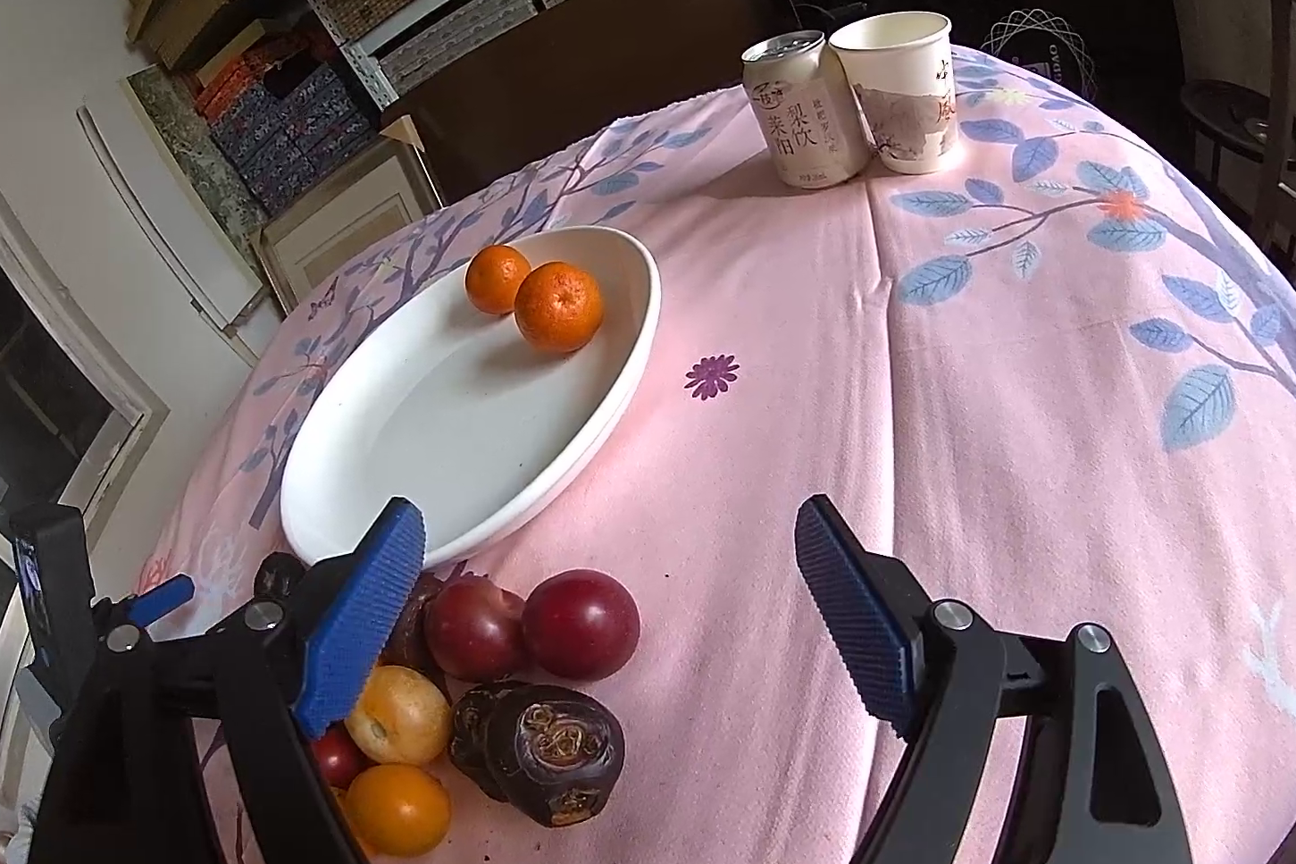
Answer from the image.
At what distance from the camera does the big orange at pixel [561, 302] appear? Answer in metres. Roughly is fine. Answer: 0.27m
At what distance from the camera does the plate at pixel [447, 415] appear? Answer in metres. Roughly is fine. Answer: 0.31m
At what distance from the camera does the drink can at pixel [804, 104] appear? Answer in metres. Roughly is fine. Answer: 0.28m
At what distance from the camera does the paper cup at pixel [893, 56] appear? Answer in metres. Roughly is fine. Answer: 0.22m
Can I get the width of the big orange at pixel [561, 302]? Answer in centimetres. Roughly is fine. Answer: 5cm
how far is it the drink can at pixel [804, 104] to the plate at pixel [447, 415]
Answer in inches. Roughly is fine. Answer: 11in
